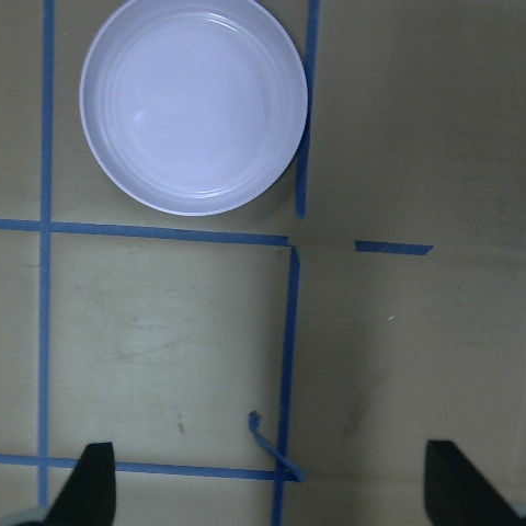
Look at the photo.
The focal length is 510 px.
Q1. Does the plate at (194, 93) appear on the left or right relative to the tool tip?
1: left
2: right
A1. 1

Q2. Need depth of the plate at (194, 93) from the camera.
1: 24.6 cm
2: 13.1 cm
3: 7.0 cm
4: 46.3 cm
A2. 4

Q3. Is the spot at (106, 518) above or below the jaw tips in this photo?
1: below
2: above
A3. 1

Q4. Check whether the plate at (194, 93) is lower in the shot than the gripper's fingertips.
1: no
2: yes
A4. 1

